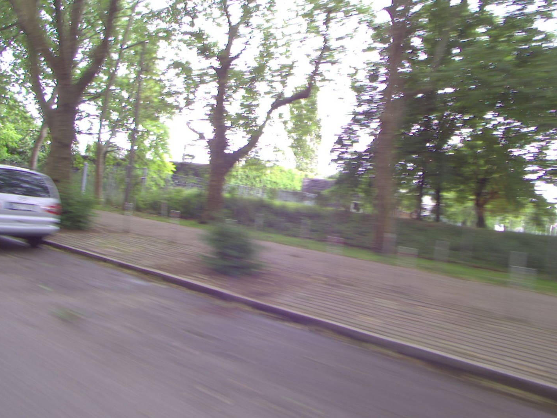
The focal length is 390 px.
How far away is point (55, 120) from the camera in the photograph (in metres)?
11.8

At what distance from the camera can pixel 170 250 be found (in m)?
10.1

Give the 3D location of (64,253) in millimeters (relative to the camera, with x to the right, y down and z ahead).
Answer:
(-4817, 962, 8782)

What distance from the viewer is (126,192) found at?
21.1m

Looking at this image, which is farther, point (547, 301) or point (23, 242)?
point (23, 242)

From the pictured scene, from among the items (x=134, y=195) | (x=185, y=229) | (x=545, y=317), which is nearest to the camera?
(x=545, y=317)

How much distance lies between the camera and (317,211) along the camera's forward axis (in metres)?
19.8

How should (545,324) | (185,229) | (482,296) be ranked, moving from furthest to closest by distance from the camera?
(185,229) > (482,296) > (545,324)

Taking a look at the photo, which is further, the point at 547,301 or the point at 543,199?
the point at 543,199

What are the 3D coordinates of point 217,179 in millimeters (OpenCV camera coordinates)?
(-2795, -1302, 17721)

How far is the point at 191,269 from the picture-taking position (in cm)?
804

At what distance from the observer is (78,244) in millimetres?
9534

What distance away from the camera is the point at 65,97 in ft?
38.5

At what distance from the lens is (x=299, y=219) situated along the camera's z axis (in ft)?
64.8

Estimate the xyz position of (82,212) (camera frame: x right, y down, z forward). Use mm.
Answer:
(-5812, 110, 11571)

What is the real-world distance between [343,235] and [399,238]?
2.73 meters

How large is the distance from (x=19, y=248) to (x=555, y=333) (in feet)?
34.8

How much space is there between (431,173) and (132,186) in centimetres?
1615

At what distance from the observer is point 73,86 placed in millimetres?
12105

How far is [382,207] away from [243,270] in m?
7.09

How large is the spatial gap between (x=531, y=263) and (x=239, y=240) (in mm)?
11140

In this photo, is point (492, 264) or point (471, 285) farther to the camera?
point (492, 264)

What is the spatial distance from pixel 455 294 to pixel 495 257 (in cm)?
625
